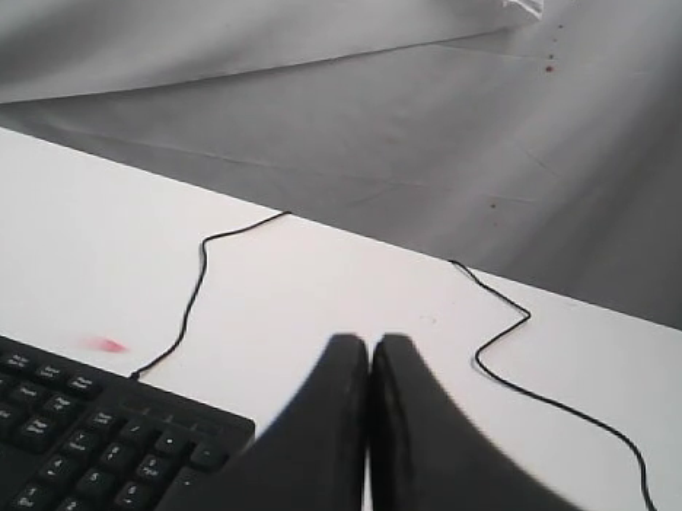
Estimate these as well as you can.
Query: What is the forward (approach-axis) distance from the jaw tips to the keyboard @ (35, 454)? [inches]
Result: 7.1 in from the fingertips.
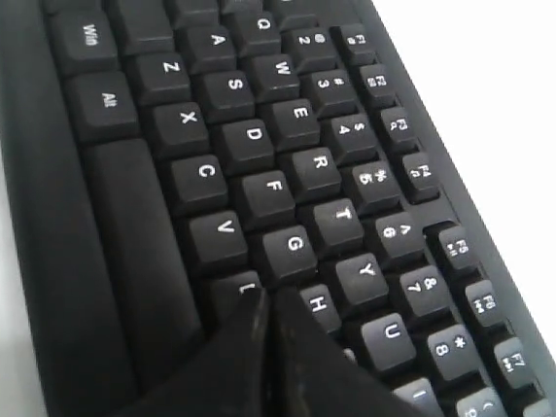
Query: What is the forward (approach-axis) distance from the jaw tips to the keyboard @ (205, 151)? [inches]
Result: 1.8 in from the fingertips.
